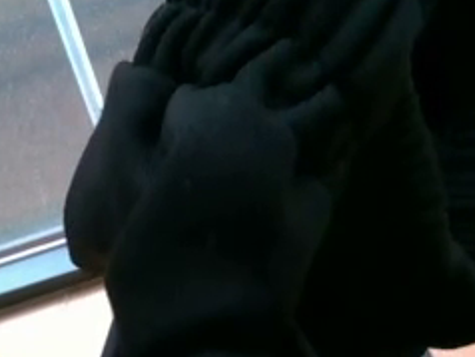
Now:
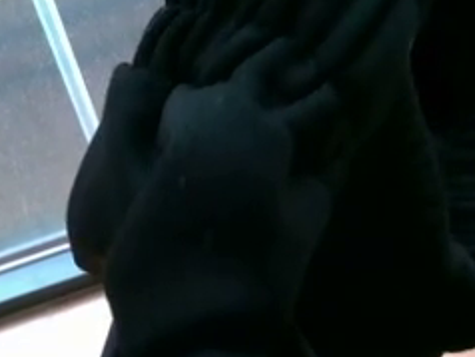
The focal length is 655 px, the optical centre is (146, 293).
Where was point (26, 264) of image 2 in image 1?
[43, 251]
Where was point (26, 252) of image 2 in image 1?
[44, 240]
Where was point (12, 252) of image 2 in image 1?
[31, 239]
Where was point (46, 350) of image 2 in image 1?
[63, 335]
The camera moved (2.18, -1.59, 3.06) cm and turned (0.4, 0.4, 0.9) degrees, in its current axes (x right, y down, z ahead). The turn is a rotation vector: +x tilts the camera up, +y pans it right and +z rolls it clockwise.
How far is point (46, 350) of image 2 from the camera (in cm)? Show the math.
Same point in image 1: (63, 335)
Lens distortion: small
Without the rotation = (63, 335) rotated by (-0.4, -0.4, -0.9) degrees = (59, 341)
Disparity in x = 59 − 46 = 13 px
Pixels from centre = 59 − 146 = -87 px
Depth = (focal length × move right − pixels from centre × move ahead) / disparity = (655 × 2.18 − (-87) × 3.06) / 13 = (1427.9 − (-266.22)) / 13 = 1694.12 / 13 = 130.3 cm
